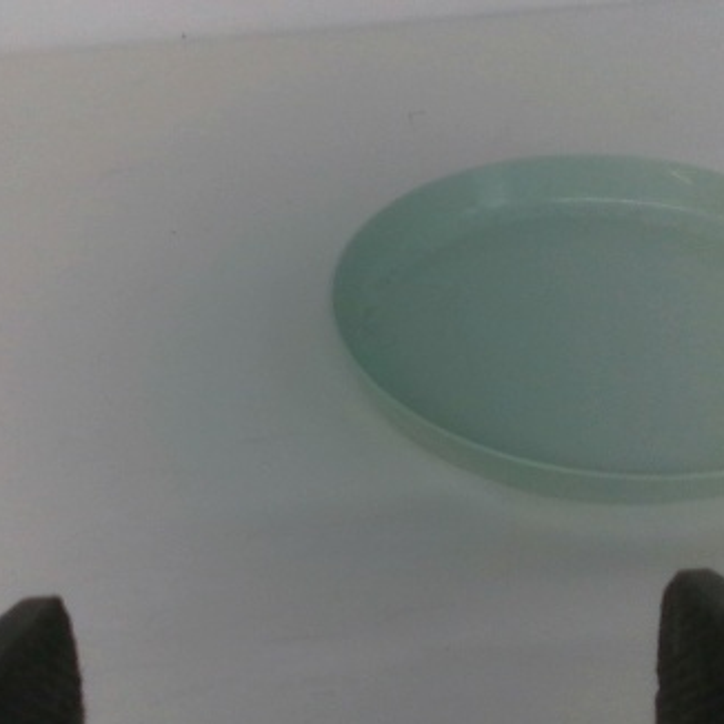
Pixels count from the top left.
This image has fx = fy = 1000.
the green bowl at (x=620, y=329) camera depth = 14.1 in
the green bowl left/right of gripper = right
